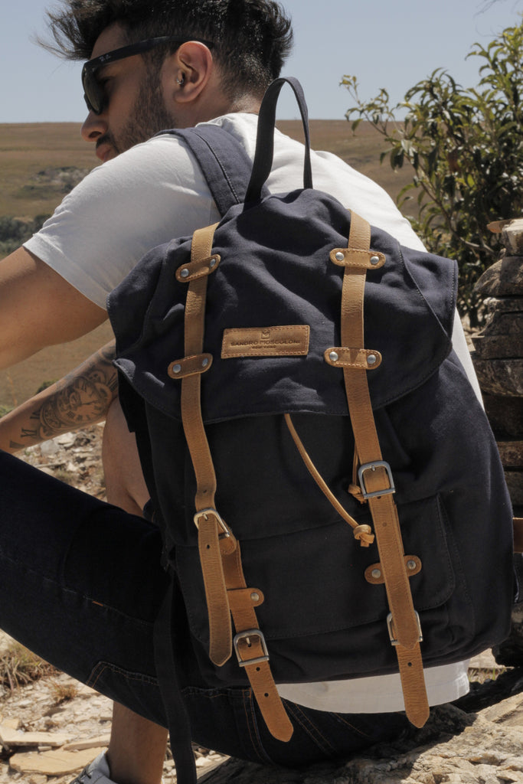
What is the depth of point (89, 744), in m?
2.031
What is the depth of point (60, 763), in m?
1.972
